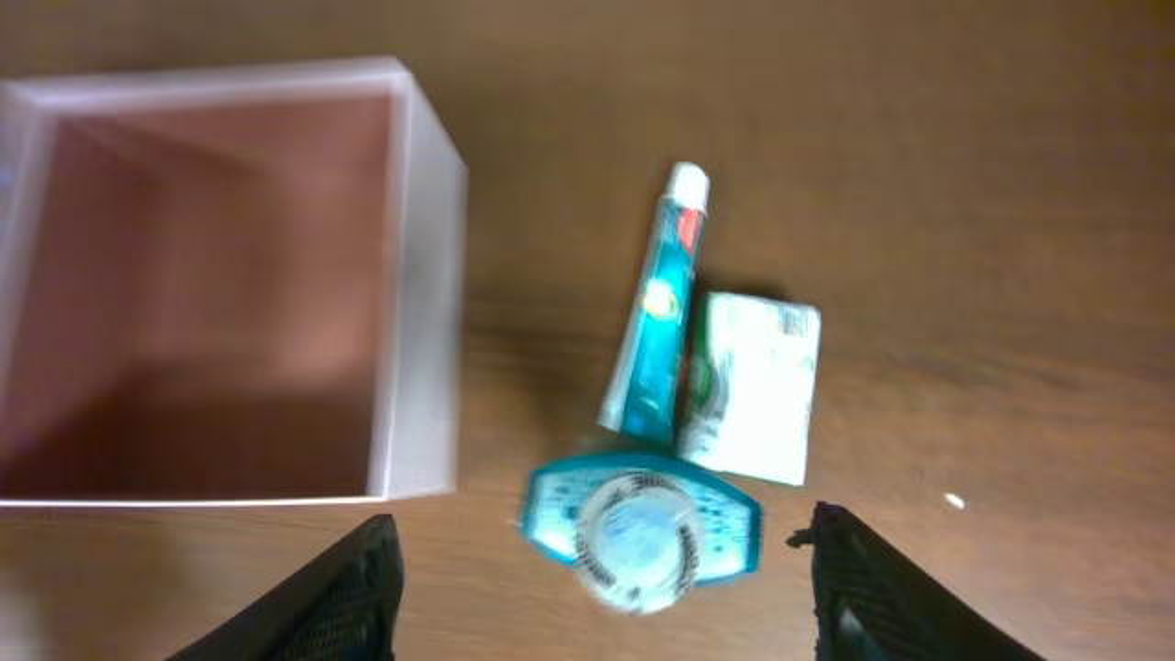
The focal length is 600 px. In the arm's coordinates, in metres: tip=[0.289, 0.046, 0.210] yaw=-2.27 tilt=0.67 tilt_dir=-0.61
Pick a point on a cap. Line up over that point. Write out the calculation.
Cap: at (687, 190)
Spot straight below the gripper: (596, 523)
Offset right in the image ≈ 0.041 m
Offset up in the image ≈ 0.158 m
Image right, in the arm's axes = (cos(yaw), sin(yaw)) = (cos(-2.27), sin(-2.27)) = (-0.644, -0.765)
Image up, in the arm's axes = (-sin(yaw), cos(yaw)) = (0.765, -0.644)
Move = offset right × image right + offset up × image up = 0.041 × (-0.644, -0.765) + 0.158 × (0.765, -0.644) = (0.094, -0.133) m
Target = tip + move = (0.289, 0.046) + (0.094, -0.133) = (0.383, -0.087) m
Distance to move = √(0.094² + (-0.133)²) = 0.163 m
Lined up to begin with (within 0.02 m)? 0.163 ≥ 0.02, so no
